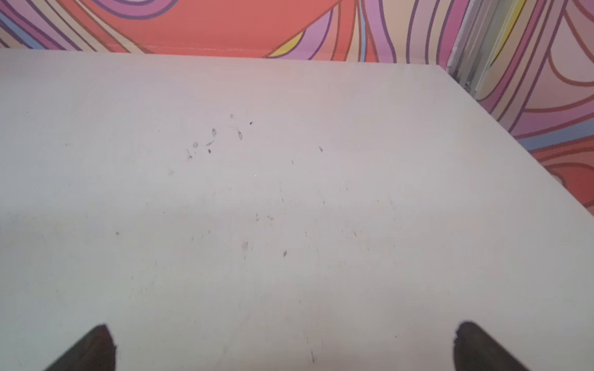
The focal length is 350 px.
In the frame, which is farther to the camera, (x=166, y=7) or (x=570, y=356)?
(x=166, y=7)

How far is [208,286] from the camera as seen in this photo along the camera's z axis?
0.21 metres

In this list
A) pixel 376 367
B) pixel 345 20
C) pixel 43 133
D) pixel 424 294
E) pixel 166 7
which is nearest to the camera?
pixel 376 367

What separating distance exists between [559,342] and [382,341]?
0.10m

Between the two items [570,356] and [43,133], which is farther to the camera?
[43,133]

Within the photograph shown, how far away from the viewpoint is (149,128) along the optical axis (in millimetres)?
315

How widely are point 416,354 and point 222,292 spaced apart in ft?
0.36

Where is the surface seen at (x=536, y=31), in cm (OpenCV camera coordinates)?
(26.6, -16.1, 38.0)

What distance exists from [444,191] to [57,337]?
0.903 feet

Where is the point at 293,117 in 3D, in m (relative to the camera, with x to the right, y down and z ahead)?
(-0.005, -0.066, 0.351)

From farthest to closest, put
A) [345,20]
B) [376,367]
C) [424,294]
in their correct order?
1. [345,20]
2. [424,294]
3. [376,367]

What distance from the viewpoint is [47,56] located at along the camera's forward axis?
0.39m

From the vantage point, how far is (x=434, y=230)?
26.2cm

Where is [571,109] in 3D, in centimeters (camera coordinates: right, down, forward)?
(27.2, -7.2, 34.7)

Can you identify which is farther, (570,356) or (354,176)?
(354,176)

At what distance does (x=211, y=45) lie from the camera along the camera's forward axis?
0.44 metres

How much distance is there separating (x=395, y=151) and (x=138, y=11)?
0.34m

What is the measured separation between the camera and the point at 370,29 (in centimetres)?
45.0

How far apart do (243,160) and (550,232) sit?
0.796 ft

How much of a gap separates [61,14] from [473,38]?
0.53 metres

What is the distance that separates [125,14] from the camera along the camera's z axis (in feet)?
1.33

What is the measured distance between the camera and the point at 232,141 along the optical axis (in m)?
0.31

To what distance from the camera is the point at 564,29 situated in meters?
0.35
